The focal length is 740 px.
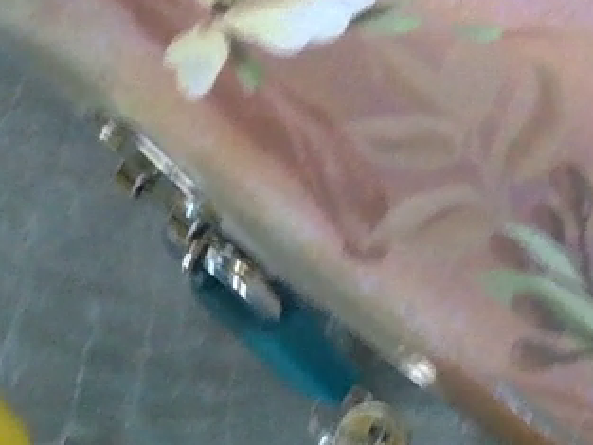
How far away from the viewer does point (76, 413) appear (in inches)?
6.62

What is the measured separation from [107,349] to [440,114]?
0.119 m

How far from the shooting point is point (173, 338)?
16.8 cm

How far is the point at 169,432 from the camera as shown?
6.31 inches

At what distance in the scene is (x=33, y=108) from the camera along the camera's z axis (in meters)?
0.202

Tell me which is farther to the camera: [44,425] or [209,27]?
[44,425]

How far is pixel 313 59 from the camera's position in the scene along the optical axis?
82 mm

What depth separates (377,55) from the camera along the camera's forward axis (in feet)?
0.260

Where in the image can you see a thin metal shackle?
[156,167]

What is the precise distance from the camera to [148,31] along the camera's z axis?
91 millimetres

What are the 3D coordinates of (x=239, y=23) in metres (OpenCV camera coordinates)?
(-0.006, -0.023, 0.086)

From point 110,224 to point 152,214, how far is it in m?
0.011

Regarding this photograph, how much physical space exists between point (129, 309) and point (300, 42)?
10.6 centimetres

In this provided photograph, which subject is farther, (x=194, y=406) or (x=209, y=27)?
(x=194, y=406)

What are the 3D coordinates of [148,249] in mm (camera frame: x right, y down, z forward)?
(-34, 6, 178)

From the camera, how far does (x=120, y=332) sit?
172 millimetres
